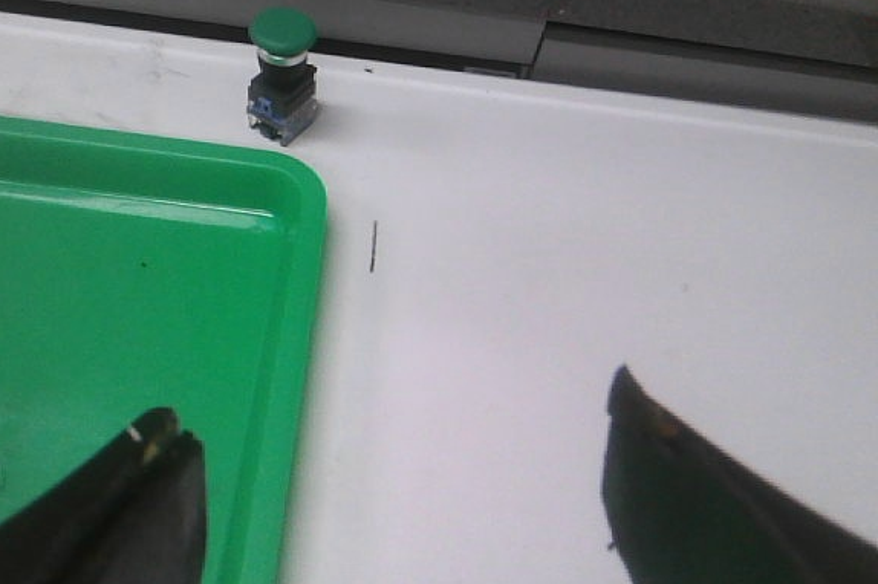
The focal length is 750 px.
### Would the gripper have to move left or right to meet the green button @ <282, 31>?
Left

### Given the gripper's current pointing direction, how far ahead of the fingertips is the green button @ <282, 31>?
Approx. 14 inches

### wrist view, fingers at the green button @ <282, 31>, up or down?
Up

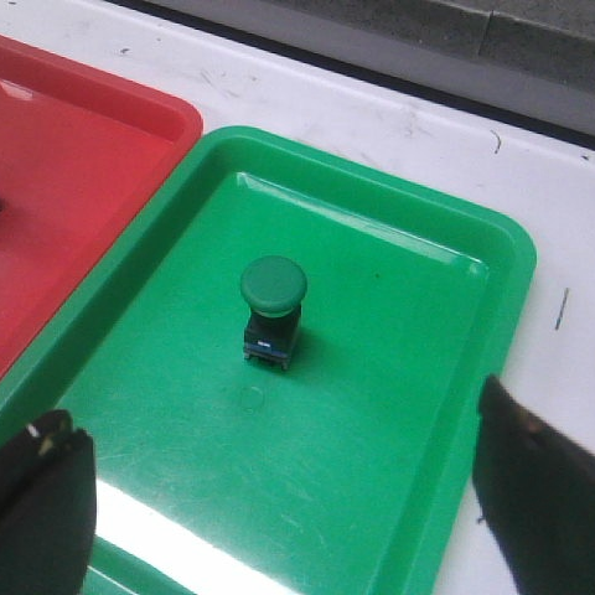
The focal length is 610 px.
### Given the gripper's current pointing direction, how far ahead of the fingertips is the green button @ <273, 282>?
Approx. 9 inches

